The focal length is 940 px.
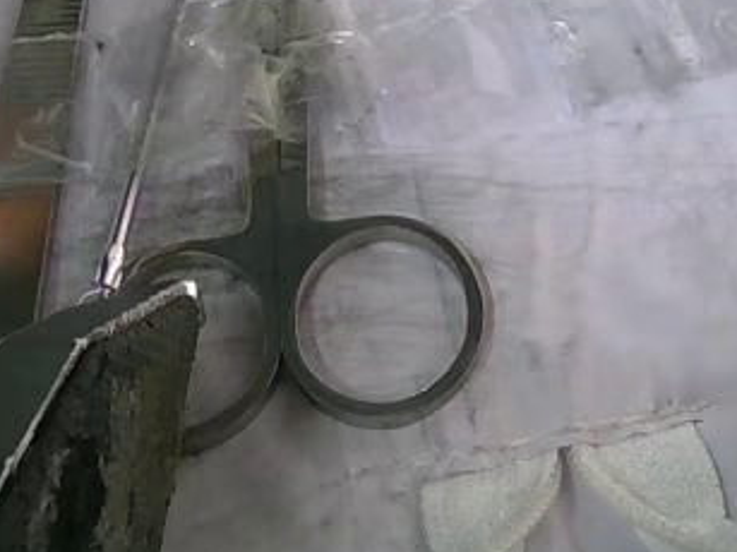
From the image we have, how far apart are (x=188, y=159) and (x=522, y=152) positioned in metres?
0.04

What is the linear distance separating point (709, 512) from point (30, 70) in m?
0.11

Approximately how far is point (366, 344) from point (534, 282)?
21 millimetres

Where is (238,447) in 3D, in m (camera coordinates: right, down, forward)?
(-0.013, 0.018, 0.100)

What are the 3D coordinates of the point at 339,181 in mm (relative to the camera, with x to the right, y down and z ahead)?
(-4, -12, 121)

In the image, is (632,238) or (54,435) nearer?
(54,435)

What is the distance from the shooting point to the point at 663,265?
0.354ft

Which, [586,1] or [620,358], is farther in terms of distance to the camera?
[586,1]

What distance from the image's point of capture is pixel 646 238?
0.362ft

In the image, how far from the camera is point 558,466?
94 millimetres

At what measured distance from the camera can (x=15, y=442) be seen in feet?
0.21

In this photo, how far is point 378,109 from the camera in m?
0.13

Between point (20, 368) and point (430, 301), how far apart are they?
0.05 metres

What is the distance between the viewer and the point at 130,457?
0.08 meters

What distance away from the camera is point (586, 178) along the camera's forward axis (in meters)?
0.12

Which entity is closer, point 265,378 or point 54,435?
point 54,435

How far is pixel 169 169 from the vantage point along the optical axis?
124 millimetres

